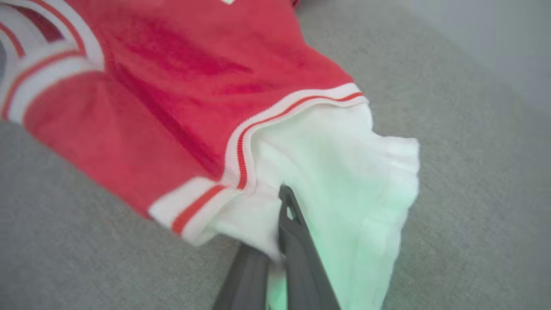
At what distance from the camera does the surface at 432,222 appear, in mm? 137
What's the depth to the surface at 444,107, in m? 0.169
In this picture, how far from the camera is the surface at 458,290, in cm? 12.8
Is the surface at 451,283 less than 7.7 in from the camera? Yes.
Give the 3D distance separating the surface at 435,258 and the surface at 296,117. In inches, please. 4.9
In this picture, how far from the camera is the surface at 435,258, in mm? 131
